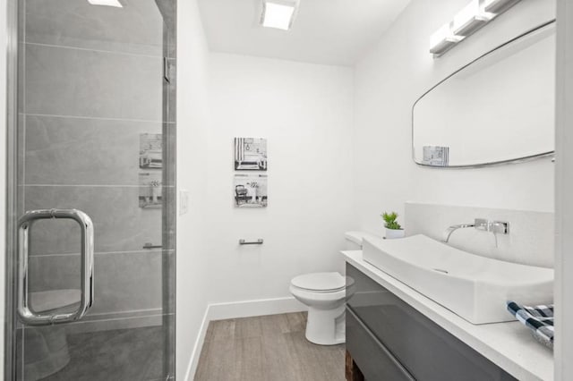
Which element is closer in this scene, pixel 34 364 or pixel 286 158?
pixel 34 364

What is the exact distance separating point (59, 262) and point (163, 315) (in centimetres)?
75

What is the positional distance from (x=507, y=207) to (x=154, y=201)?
1.52m

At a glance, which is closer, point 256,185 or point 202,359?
point 202,359

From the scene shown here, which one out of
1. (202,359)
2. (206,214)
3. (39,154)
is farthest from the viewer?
(206,214)

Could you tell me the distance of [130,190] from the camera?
100 centimetres

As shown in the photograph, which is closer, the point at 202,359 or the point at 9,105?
the point at 9,105

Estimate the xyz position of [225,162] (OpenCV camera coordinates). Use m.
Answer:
(-0.55, -0.25, 2.50)

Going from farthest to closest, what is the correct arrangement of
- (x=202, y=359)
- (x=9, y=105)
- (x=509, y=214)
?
(x=202, y=359), (x=509, y=214), (x=9, y=105)

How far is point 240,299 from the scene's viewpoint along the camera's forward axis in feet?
8.37

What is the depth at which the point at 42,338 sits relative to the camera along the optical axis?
605mm

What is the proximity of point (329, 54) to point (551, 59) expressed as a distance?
1750mm

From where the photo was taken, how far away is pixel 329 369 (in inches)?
70.6

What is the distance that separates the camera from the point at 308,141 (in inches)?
105

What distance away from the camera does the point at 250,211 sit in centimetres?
256

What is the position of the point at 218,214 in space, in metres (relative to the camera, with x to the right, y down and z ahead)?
(-0.60, 0.21, 2.51)

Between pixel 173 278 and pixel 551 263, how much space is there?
5.14 ft

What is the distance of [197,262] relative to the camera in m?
1.97

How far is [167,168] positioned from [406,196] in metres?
1.51

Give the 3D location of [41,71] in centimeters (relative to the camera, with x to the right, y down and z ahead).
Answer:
(-50, -25, 58)

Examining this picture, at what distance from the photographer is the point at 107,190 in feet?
2.81

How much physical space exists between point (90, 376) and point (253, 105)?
220 centimetres

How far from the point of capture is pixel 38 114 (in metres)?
0.57
